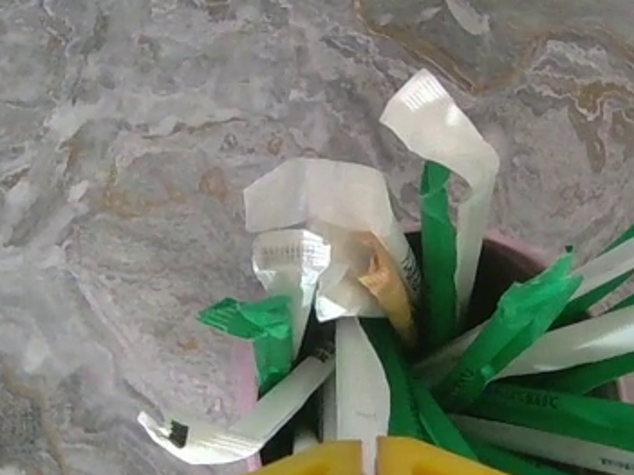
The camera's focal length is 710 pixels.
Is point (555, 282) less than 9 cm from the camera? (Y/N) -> N
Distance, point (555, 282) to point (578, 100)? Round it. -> 26 cm
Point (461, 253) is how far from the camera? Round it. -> 18 cm
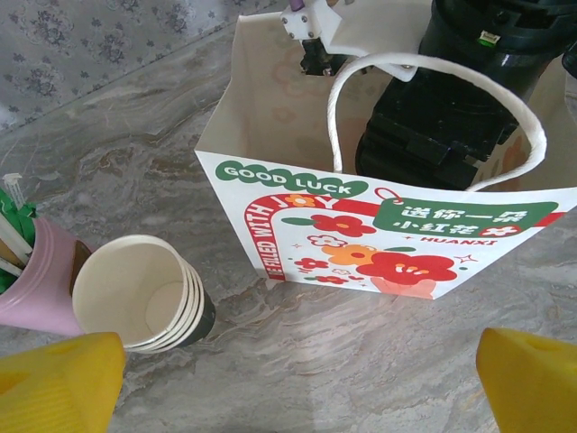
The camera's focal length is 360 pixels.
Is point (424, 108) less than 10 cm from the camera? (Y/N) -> N
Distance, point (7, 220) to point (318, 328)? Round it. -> 31 cm
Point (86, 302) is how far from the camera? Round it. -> 27 cm
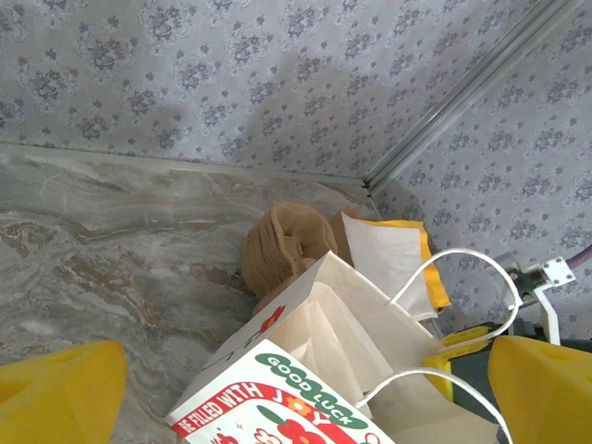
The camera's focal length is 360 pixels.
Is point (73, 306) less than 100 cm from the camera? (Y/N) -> Y
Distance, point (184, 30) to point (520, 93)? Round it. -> 62 cm
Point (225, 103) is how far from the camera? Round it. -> 60 cm
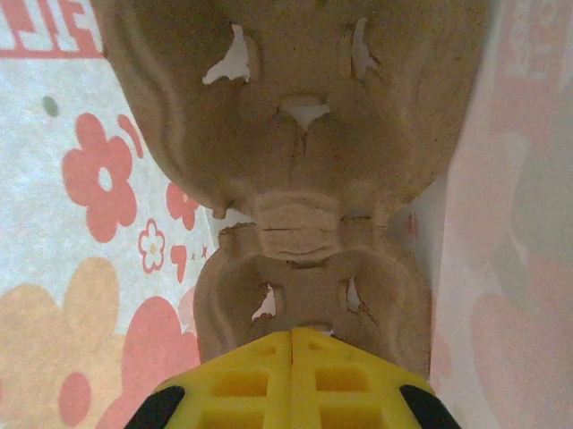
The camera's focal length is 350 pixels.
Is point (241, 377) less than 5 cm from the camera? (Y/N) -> N
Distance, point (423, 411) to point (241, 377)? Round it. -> 3 cm
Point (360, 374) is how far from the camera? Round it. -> 7 cm
